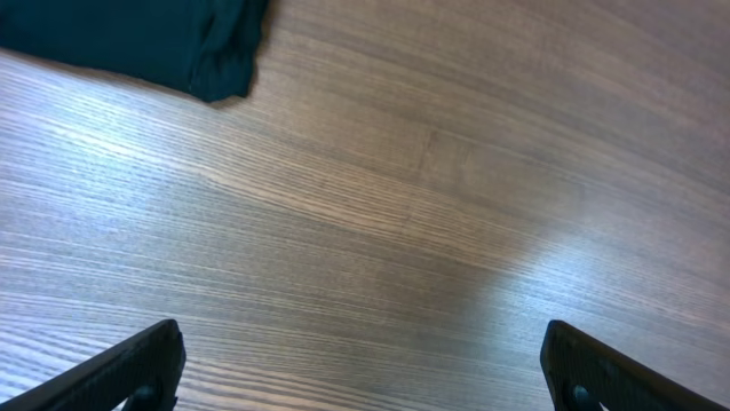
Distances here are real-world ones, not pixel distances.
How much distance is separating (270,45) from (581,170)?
0.303 m

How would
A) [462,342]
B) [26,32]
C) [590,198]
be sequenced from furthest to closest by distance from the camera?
[590,198], [462,342], [26,32]

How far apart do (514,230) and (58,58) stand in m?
0.362

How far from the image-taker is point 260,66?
28.2 centimetres

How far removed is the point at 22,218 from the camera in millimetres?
238

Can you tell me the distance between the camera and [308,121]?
289 millimetres

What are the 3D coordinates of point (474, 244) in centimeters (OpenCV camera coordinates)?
(9.4, 3.4, 32.0)

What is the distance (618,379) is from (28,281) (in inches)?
12.35

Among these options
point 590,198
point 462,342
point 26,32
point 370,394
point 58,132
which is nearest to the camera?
point 26,32

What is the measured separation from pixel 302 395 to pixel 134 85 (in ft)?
0.837

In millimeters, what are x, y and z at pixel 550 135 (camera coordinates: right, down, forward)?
(174, -66, 347)

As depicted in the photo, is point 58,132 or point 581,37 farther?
point 581,37

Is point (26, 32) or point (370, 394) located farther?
point (370, 394)

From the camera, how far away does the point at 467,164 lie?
0.323 m

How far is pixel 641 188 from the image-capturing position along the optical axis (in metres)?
0.373

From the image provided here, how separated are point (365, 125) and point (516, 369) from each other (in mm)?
248

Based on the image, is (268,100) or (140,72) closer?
(140,72)

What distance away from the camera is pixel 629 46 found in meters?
0.379

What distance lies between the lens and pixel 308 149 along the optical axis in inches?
11.35

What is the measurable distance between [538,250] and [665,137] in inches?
7.82

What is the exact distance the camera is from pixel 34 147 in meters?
0.242

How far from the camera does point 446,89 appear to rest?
1.056 feet

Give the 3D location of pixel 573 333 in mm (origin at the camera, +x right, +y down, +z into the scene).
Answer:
(47, 29, 83)
